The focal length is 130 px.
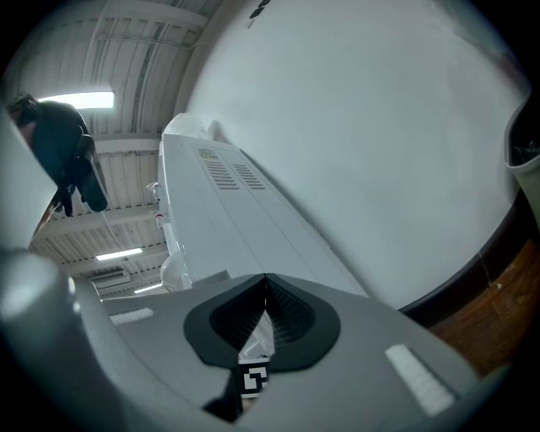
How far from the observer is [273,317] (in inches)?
3.60

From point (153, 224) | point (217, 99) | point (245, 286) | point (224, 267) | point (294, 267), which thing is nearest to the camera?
point (245, 286)

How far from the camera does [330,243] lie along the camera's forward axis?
0.292 meters

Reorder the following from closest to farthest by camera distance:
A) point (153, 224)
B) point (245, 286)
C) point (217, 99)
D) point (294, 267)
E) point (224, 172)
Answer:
1. point (245, 286)
2. point (294, 267)
3. point (224, 172)
4. point (217, 99)
5. point (153, 224)

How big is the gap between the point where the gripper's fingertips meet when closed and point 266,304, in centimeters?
2.9

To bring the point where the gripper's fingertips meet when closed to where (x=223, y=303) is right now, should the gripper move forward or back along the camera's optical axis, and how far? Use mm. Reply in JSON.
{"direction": "back", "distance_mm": 44}

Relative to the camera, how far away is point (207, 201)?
0.655 feet

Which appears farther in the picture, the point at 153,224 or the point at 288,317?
the point at 153,224

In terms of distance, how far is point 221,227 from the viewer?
178 mm

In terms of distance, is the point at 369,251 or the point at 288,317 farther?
the point at 369,251

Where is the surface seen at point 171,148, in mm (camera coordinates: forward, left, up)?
(249, 236, 157)

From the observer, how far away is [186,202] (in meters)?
0.175

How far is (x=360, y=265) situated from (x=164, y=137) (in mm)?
597

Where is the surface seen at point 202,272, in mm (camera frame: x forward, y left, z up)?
(125, 72, -65)

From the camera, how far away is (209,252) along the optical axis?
0.470ft

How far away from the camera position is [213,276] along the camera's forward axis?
129 millimetres

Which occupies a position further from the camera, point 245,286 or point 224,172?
point 224,172

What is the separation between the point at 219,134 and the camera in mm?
572

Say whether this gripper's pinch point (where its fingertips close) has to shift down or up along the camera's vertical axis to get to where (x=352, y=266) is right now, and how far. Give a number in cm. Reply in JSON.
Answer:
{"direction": "down", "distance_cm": 7.2}

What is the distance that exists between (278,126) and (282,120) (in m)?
0.024

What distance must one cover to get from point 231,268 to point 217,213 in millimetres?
91

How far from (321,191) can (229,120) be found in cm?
53.0

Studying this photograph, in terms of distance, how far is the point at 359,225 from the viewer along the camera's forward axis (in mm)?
245

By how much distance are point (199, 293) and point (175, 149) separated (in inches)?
13.15

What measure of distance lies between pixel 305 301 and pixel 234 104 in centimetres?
71.2

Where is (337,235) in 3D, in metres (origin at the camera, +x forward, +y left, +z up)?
(0.281, -0.160, -0.053)

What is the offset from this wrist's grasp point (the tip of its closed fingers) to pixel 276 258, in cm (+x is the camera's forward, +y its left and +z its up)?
(8.1, -1.8, -1.5)
